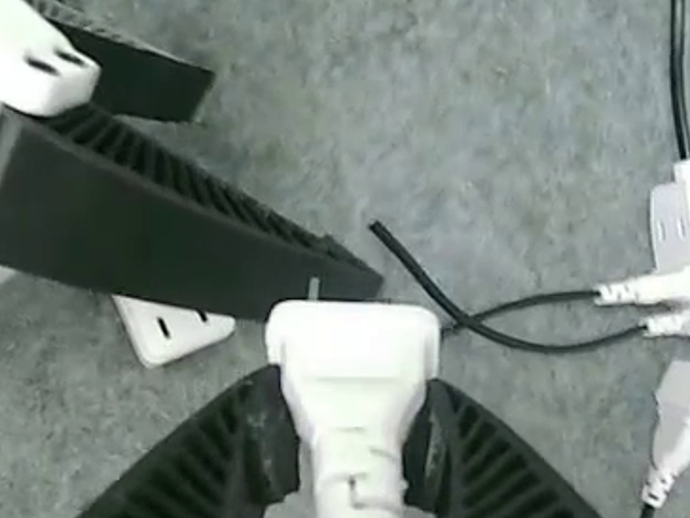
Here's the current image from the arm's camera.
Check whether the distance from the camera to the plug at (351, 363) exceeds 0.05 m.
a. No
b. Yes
b.
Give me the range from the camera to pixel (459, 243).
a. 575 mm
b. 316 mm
b.
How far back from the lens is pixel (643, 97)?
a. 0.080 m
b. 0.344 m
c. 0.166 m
b.
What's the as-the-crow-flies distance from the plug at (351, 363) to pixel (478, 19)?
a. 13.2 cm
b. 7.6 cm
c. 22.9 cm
c.
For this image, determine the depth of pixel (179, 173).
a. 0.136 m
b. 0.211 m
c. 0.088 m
a.
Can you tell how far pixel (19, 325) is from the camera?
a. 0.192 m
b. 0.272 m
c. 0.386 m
b.
